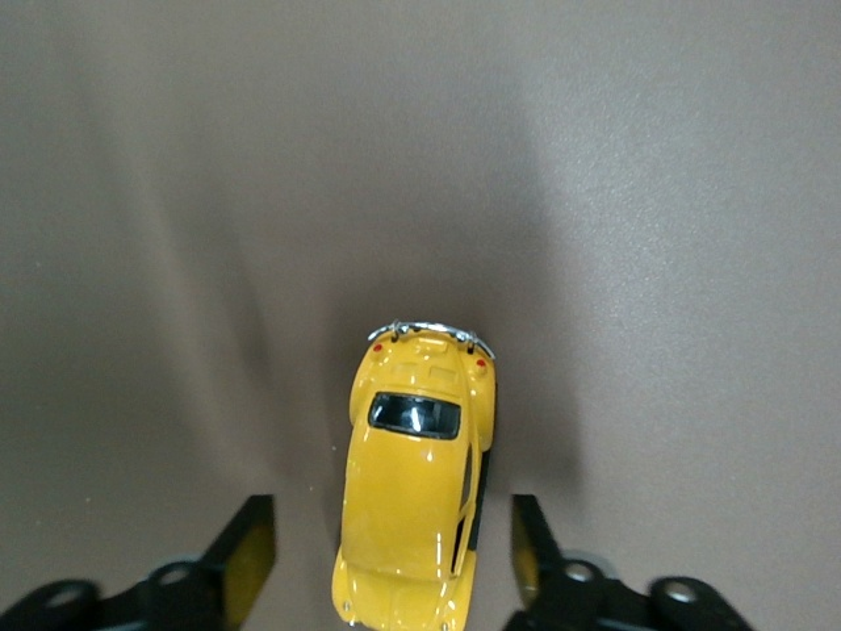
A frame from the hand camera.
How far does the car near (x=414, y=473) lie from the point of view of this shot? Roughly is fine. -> Close to 6 inches.
